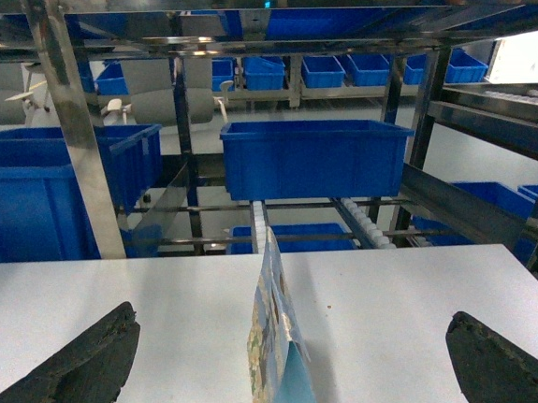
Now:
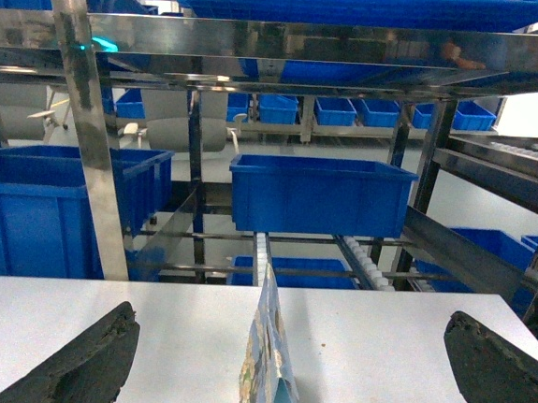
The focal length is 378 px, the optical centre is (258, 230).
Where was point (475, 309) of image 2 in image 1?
[479, 260]
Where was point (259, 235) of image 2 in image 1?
[255, 203]
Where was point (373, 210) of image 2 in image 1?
[369, 170]
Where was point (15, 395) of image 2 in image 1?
on the gripper
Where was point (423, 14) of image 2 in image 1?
out of view
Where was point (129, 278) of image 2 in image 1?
[127, 255]
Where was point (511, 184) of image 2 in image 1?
[509, 132]
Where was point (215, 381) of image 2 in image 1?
[223, 350]
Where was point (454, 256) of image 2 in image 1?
[453, 210]
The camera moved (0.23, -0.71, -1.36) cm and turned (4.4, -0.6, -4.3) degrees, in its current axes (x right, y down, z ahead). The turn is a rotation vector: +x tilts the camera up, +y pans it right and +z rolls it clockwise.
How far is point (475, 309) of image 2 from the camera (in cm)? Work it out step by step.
Match in image 1: (479, 260)
Lens distortion: small
Corrected for the turn = (479, 260) rotated by (-4.4, 0.6, 4.3) degrees = (483, 307)
Parallax in x = 483 − 475 = 8 px, too small to triangulate
Depth ≈ 53.5 cm
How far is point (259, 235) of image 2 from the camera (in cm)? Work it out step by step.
Match in image 1: (255, 203)
Lens distortion: small
Corrected for the turn = (255, 203) rotated by (-4.4, 0.6, 4.3) degrees = (260, 232)
Parallax in y = 232 − 235 = -3 px, too small to triangulate
Depth ≈ 96.0 cm
